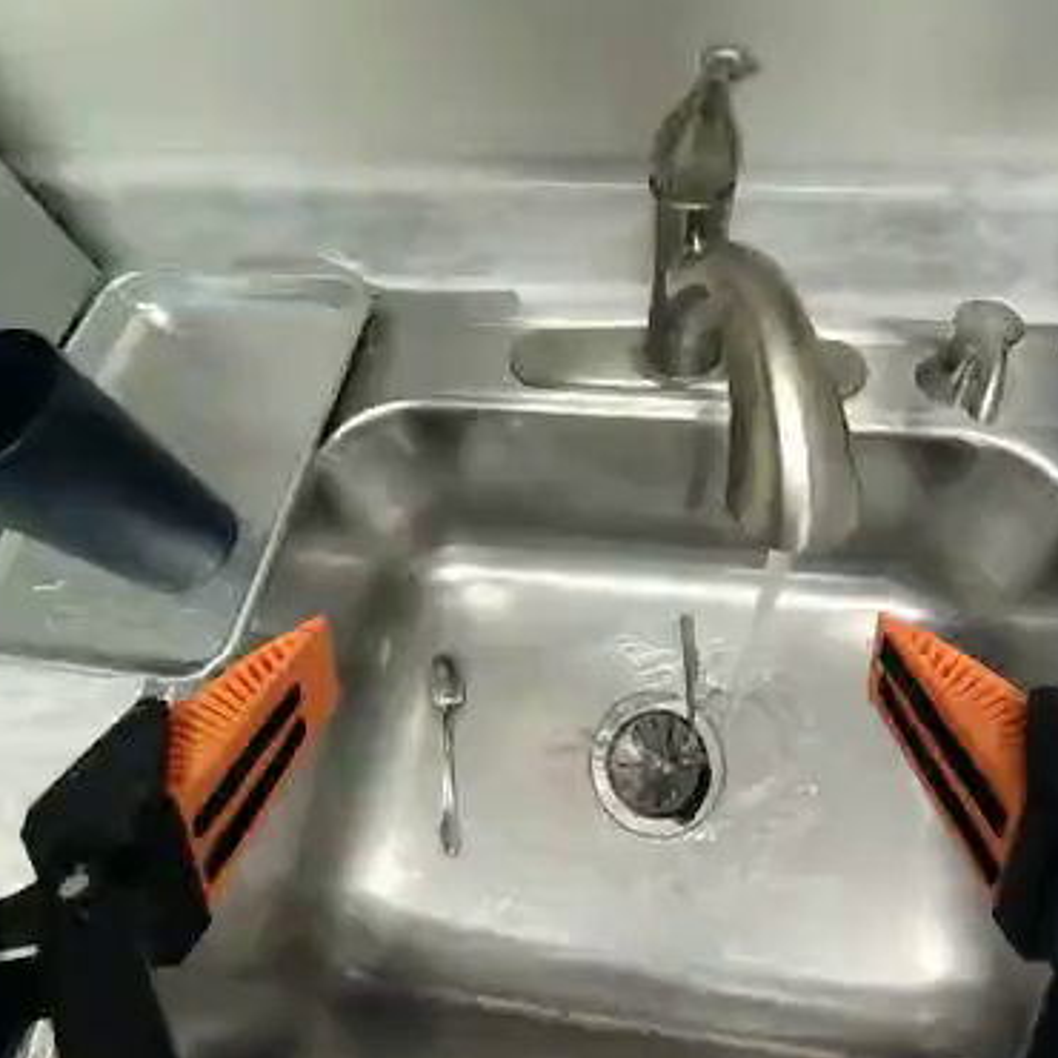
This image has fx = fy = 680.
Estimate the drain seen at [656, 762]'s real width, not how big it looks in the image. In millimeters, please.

105 mm

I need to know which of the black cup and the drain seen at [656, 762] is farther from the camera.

the drain

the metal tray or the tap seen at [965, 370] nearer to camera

the tap

